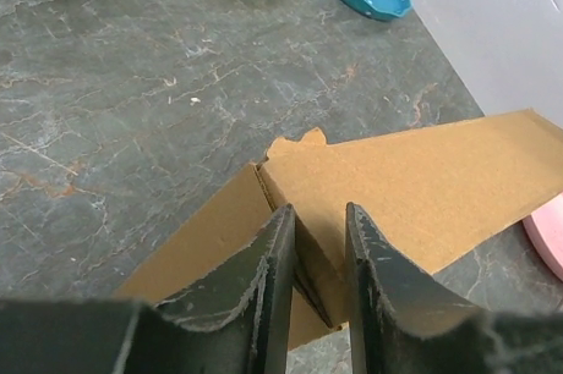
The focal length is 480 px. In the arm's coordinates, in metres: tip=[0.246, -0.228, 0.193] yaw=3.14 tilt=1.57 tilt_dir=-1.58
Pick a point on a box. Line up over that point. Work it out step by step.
Box: at (441, 187)
Where the gripper would land: (318, 218)
Gap right in the picture ≈ 0.061 m
Gap up in the picture ≈ 0.036 m
Picture right, in the arm's axes = (cos(yaw), sin(yaw)) = (cos(3.14), sin(3.14)) = (-1.000, 0.002)
Picture up, in the arm's axes = (-sin(yaw), cos(yaw)) = (-0.002, -1.000)
Move = gap right × picture right + gap up × picture up = 0.061 × (-1.000, 0.002) + 0.036 × (-0.002, -1.000) = (-0.061, -0.036) m
Goal = tip + move = (0.246, -0.228) + (-0.061, -0.036) = (0.185, -0.264) m
Distance to move = √((-0.061)² + (-0.036)²) = 0.071 m
Lined up to begin with (within 0.02 m)? 0.071 ≥ 0.02, so no
